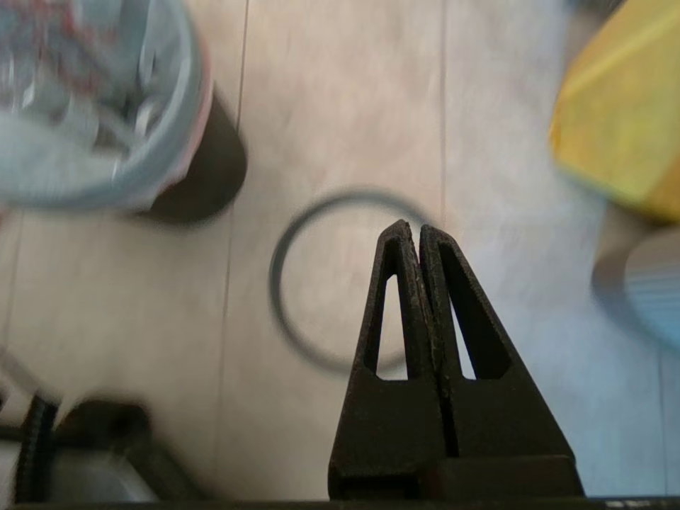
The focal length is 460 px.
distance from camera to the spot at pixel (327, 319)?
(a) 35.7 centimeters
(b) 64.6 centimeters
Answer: (b) 64.6 centimeters
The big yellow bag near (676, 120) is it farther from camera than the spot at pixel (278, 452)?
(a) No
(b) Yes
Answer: (a) No
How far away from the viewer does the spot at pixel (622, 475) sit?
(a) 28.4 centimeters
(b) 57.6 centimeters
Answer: (b) 57.6 centimeters
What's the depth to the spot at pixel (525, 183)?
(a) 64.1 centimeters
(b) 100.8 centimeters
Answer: (a) 64.1 centimeters
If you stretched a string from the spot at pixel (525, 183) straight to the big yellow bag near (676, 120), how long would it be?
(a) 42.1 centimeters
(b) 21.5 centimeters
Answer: (b) 21.5 centimeters
